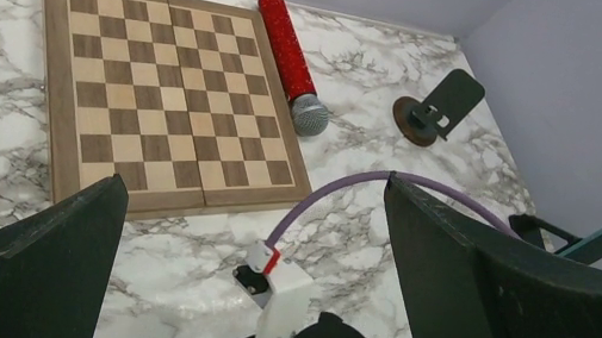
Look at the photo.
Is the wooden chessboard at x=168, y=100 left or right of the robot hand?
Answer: left
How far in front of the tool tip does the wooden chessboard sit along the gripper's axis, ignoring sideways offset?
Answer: 0.281 metres
